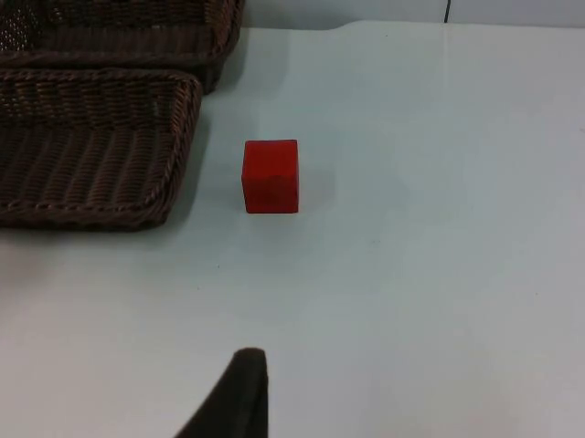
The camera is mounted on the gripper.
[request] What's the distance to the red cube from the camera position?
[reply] Around 48.2cm
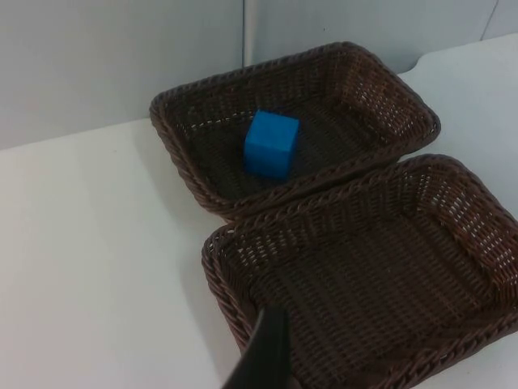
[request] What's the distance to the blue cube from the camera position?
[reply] Around 52.5cm
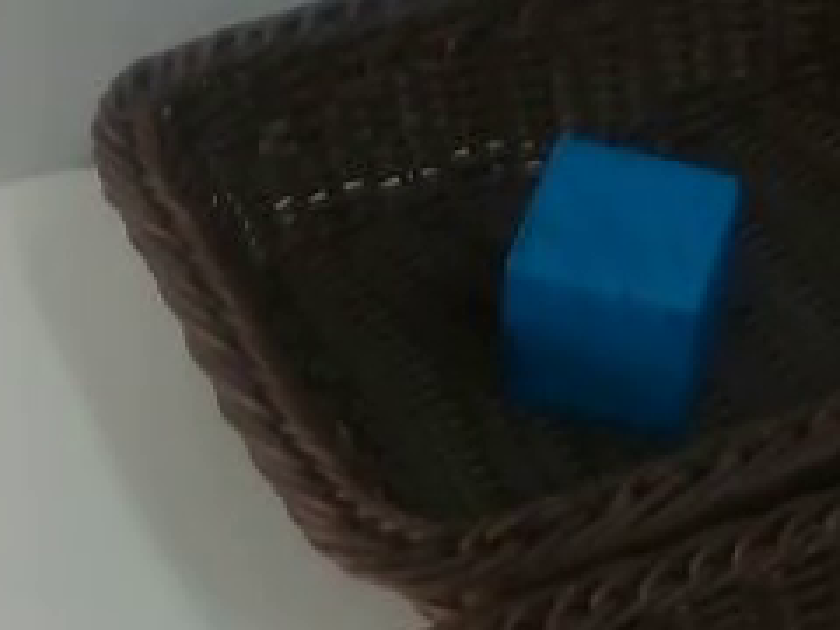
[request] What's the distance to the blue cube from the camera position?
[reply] Around 52.4cm
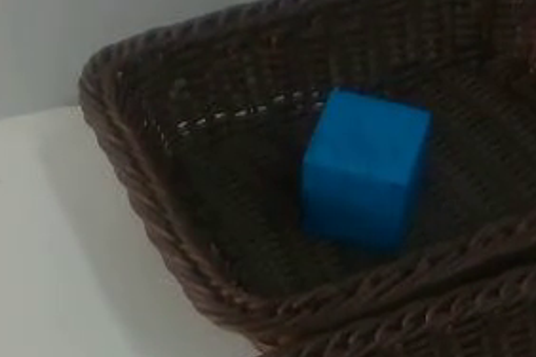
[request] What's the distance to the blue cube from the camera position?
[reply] Around 52.5cm
